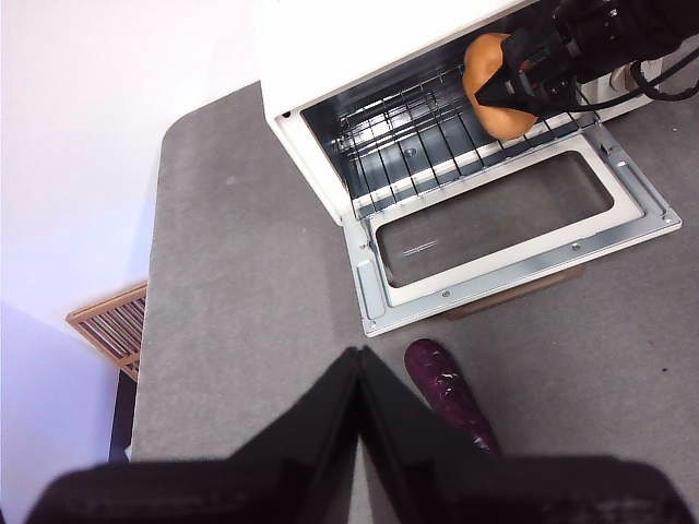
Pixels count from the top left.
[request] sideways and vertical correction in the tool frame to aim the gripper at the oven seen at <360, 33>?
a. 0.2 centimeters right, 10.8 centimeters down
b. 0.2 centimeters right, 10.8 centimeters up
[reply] b. 0.2 centimeters right, 10.8 centimeters up
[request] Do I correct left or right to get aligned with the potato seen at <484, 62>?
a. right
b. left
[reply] a. right
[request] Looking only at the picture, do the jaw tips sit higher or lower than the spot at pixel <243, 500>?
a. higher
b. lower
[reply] a. higher
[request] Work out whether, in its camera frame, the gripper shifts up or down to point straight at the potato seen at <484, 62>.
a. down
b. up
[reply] b. up
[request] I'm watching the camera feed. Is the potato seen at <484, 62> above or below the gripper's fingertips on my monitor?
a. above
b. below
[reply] a. above
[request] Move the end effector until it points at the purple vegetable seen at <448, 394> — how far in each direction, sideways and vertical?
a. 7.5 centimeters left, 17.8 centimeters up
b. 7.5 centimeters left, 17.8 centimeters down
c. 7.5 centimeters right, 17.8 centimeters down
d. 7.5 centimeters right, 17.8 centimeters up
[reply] c. 7.5 centimeters right, 17.8 centimeters down
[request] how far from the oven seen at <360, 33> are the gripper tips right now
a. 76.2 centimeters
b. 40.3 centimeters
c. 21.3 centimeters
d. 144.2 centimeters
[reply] b. 40.3 centimeters
